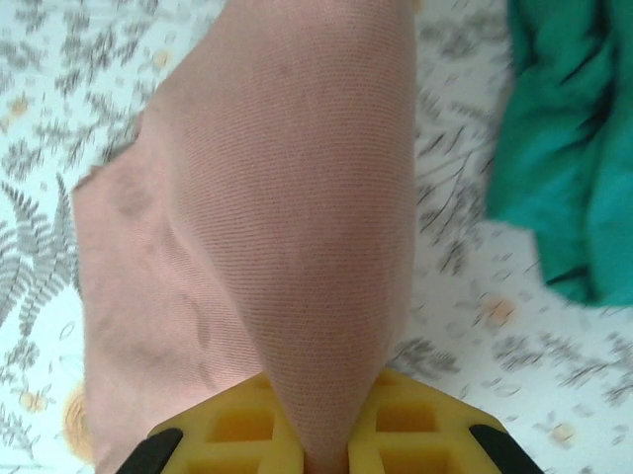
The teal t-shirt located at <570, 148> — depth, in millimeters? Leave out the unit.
178
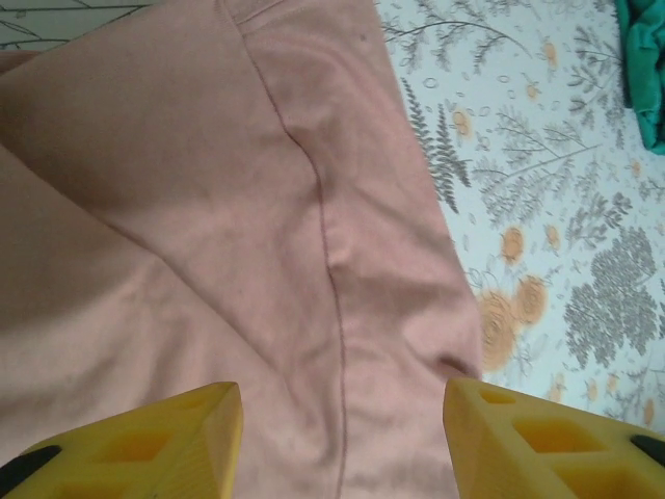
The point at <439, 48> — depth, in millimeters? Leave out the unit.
227
